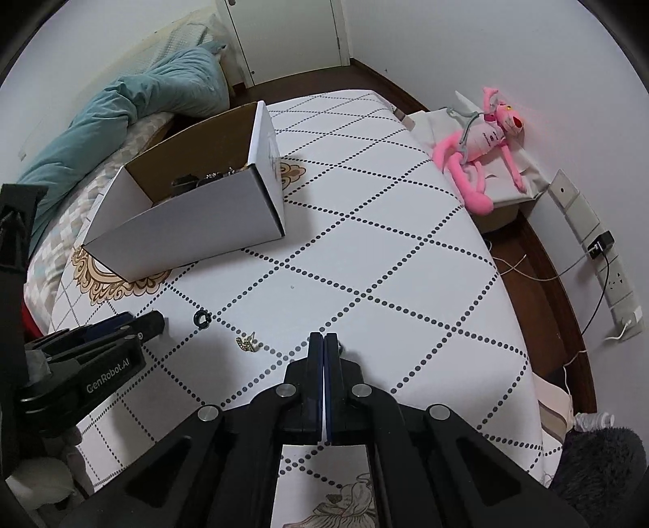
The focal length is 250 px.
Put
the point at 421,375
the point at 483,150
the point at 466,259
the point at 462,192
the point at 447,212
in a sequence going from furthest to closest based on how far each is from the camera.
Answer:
the point at 483,150 > the point at 462,192 > the point at 447,212 > the point at 466,259 > the point at 421,375

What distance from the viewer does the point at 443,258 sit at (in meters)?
0.162

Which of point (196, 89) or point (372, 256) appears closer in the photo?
point (372, 256)

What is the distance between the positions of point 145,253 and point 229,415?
0.561ft

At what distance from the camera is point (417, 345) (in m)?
0.138

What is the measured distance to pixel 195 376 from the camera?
14.9cm

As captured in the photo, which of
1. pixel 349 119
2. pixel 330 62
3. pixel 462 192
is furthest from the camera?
pixel 330 62

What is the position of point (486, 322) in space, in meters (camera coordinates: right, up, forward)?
(0.105, -0.030, 0.135)

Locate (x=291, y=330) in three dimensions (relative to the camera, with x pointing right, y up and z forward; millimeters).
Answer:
(-20, -35, 156)

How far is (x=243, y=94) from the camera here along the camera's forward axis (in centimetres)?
159.5

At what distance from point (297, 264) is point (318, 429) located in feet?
0.414

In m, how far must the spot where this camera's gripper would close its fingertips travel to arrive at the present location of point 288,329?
0.036

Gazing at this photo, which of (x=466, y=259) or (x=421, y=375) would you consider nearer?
(x=421, y=375)

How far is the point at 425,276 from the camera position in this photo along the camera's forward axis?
15.8cm

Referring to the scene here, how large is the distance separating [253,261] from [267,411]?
5.26 inches

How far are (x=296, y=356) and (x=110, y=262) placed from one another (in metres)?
0.190

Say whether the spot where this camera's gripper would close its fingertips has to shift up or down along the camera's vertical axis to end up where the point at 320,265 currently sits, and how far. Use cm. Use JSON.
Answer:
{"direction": "up", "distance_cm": 4.4}

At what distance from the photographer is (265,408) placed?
0.229 feet

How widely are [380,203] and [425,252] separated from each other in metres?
0.057

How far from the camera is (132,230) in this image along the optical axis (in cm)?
14.6

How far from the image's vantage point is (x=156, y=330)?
0.162m

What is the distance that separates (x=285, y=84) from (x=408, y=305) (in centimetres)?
207.8

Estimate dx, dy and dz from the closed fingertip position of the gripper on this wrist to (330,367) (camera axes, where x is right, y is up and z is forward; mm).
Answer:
(2, 0, -35)

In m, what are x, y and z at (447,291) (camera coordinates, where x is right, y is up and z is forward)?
(0.082, -0.010, 0.150)

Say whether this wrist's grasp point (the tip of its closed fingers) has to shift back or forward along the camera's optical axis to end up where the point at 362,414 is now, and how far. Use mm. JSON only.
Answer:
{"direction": "back", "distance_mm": 58}

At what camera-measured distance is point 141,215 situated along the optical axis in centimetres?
13.7
